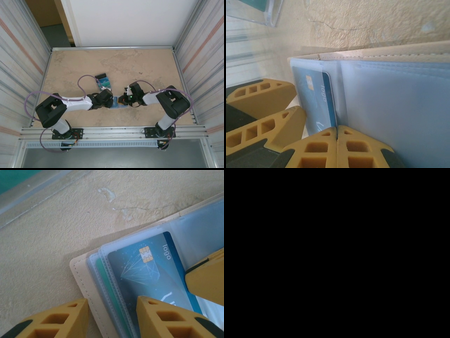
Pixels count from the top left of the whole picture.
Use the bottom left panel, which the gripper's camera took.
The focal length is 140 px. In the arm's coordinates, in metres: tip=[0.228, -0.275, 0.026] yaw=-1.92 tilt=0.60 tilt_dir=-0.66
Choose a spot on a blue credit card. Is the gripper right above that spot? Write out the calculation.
Blue credit card: pixel (150, 271)
Where the gripper would land: (111, 302)
Gap right in the picture: about 0.029 m
Gap up in the picture: about 0.021 m
Picture right, in the arm's axes = (cos(yaw), sin(yaw)) = (cos(-1.92), sin(-1.92)) = (-0.342, -0.940)
Picture up, in the arm's axes = (-sin(yaw), cos(yaw)) = (0.940, -0.342)
Move = gap right * picture right + gap up * picture up = 0.029 * (-0.342, -0.940) + 0.021 * (0.940, -0.342) = (0.010, -0.034) m
New position = tip + move = (0.228, -0.275) + (0.010, -0.034) = (0.238, -0.309) m
Distance to move = sqrt(0.010^2 + (-0.034)^2) = 0.035 m
Lined up (within 0.02 m)? 0.035 >= 0.02, so no
